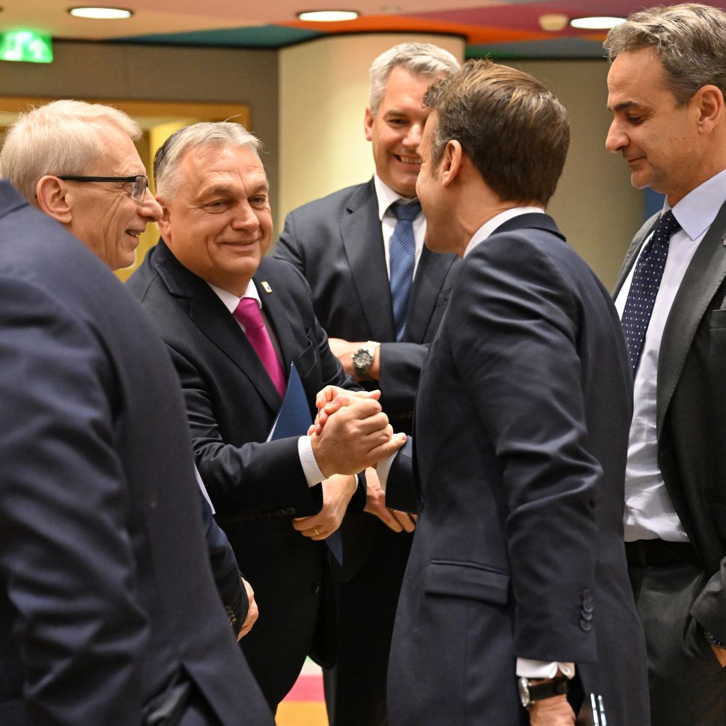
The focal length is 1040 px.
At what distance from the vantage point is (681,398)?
230 centimetres

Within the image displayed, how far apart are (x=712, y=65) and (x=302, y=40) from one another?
220 inches

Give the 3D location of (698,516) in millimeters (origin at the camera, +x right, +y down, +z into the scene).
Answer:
(729, 334, 2268)

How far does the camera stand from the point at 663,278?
8.14 feet

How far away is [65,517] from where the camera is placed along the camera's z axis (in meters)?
1.08

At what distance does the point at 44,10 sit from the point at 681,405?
18.4 ft

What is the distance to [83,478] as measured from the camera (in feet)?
3.60

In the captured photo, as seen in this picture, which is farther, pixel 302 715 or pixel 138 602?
pixel 302 715

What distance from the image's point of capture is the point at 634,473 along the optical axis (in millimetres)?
2396

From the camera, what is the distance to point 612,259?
8.40 metres

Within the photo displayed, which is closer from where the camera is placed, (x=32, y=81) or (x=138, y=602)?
(x=138, y=602)

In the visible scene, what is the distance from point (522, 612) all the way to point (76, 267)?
895mm

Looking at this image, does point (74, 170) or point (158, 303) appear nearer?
point (74, 170)

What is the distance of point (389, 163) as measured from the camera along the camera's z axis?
10.6 feet

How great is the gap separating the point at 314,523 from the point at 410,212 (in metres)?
1.20

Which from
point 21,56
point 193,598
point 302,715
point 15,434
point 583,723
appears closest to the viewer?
point 15,434

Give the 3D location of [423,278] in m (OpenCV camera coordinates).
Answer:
(0.18, -0.25, 3.04)

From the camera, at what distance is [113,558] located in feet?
3.66

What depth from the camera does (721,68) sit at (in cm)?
240

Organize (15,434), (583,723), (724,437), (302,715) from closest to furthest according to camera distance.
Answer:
(15,434) < (583,723) < (724,437) < (302,715)

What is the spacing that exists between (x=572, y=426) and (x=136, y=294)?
1.15 m

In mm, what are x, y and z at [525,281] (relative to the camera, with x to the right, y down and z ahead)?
(271, -136, 1737)

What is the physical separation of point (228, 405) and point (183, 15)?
16.7 feet
